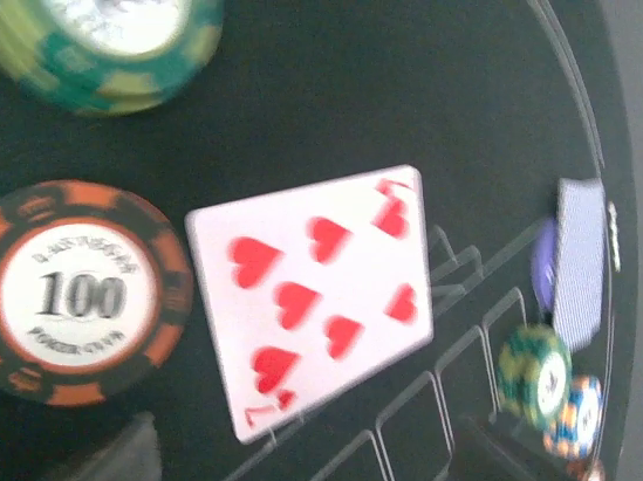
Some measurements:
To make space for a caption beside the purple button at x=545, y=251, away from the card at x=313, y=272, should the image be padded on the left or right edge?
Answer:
right
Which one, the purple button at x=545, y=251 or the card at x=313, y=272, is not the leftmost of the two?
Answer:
the purple button
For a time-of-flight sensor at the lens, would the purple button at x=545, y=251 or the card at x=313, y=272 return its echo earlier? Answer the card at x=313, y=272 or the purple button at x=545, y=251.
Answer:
the card
